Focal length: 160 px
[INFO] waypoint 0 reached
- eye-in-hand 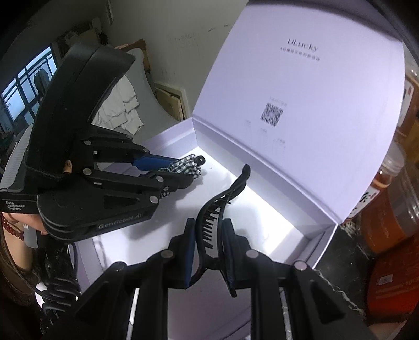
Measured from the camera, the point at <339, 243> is one hundred forty millimetres away.
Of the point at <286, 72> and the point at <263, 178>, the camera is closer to the point at <286, 72>.
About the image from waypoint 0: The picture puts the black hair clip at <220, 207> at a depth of one hundred thirty-four millimetres.
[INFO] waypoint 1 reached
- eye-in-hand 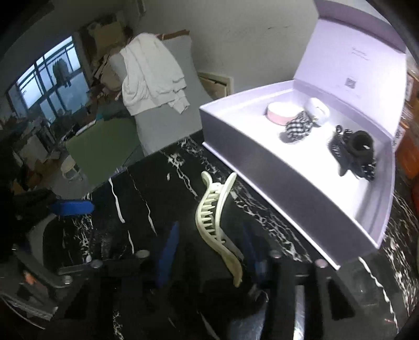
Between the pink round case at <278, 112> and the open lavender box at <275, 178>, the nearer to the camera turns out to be the open lavender box.
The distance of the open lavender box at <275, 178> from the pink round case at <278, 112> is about one hundred forty-five millimetres.
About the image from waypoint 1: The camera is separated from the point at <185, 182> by one hundred eighty-five millimetres.
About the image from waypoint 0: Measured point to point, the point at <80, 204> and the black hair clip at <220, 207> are one hundred five millimetres apart.
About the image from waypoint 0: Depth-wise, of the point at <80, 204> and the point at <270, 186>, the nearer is the point at <80, 204>.
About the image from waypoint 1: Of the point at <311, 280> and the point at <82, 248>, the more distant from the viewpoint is the point at <82, 248>.
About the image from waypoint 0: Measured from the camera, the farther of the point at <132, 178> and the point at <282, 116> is the point at <282, 116>.
